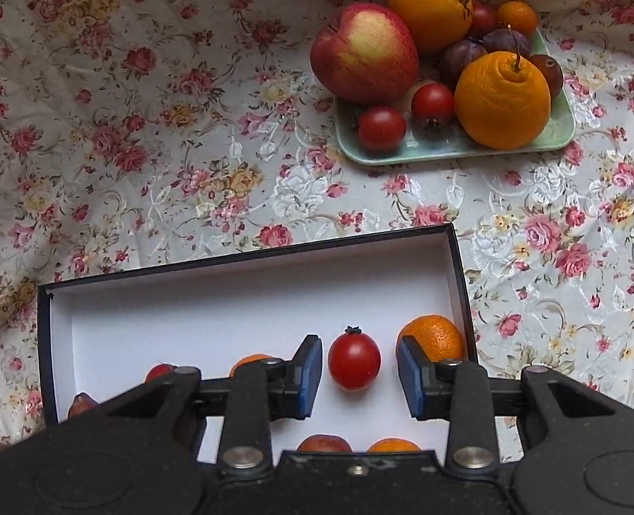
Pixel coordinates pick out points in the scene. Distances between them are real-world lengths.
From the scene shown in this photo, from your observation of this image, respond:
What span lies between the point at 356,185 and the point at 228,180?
0.329 ft

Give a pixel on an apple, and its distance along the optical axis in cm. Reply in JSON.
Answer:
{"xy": [364, 53], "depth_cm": 22.0}

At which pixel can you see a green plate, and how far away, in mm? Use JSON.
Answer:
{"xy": [456, 145], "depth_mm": 260}

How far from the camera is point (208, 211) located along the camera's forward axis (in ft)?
0.96

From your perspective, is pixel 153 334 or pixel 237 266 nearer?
pixel 237 266

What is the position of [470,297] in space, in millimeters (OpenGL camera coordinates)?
(97, -26, -236)

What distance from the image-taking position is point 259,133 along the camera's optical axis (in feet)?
1.00

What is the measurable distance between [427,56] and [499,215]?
14.2 centimetres

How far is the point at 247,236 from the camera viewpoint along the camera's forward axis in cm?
28.0

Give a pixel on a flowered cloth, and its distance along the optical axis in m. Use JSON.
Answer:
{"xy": [139, 140], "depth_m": 0.304}

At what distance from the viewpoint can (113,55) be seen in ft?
0.82

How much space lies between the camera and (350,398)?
0.768ft

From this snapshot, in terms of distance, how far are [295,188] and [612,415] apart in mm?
251

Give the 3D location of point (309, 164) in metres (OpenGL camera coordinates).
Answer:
(-0.006, 0.069, -0.285)

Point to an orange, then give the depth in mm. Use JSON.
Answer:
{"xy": [432, 338], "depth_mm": 202}

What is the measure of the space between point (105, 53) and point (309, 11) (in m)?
0.17

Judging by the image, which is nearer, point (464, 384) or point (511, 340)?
point (464, 384)

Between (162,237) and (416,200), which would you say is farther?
(162,237)

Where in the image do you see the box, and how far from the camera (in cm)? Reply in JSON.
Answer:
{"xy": [192, 314], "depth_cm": 26.8}

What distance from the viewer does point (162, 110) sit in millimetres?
298

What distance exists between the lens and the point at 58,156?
0.904 feet

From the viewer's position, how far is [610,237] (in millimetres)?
221

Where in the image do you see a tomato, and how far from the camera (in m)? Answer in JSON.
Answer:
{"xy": [354, 361], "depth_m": 0.212}
